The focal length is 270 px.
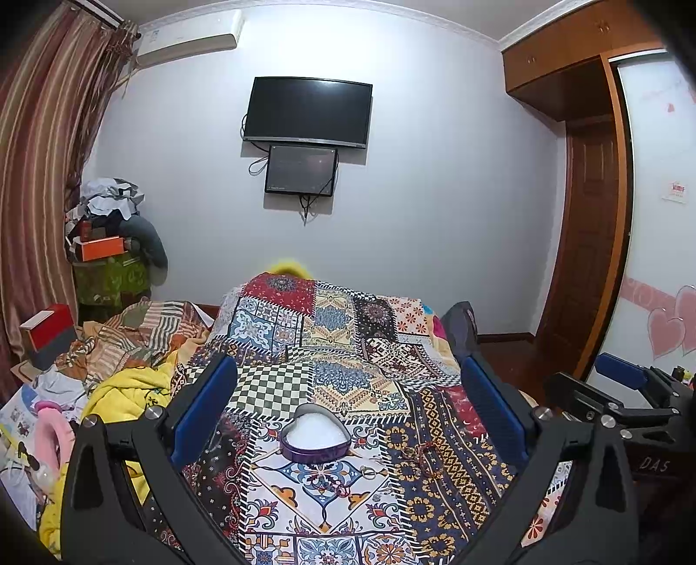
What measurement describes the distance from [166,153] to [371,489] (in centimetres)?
196.9

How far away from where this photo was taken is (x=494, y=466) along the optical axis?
26.8cm

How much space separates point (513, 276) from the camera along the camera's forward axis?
1851 mm

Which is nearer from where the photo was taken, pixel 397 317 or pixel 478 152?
pixel 397 317

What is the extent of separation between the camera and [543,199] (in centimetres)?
169.5

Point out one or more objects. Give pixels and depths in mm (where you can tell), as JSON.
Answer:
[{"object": "yellow blanket", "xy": [125, 391]}, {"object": "purple heart-shaped jewelry box", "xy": [315, 441], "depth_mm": 334}, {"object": "wooden door", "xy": [592, 243]}, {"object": "patchwork bedspread", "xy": [344, 331], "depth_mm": 835}, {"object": "TV", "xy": [307, 111], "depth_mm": 1324}]

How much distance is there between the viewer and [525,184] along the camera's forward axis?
64.80 inches

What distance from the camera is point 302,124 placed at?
1.344 metres

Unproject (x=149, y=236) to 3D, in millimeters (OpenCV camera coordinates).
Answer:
(-1235, -271, 1304)

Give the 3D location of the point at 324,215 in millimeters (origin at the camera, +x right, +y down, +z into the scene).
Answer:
(-147, -392, 1580)

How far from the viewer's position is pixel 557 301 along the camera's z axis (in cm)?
170.8

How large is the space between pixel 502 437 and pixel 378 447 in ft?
1.182

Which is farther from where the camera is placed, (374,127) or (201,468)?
(374,127)

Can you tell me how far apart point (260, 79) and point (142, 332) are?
4.977 ft

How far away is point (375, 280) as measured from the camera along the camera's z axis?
5.685ft

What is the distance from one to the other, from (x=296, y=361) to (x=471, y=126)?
184.4cm

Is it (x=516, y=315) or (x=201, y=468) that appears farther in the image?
(x=516, y=315)

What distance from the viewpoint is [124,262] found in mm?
1173
